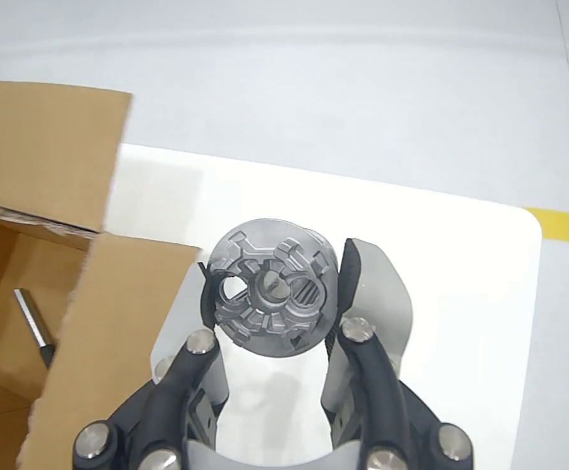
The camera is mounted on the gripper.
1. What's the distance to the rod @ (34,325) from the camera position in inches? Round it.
about 16 inches
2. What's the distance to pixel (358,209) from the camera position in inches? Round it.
about 15 inches
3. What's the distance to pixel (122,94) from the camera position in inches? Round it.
about 10 inches
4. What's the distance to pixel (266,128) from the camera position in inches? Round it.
about 46 inches
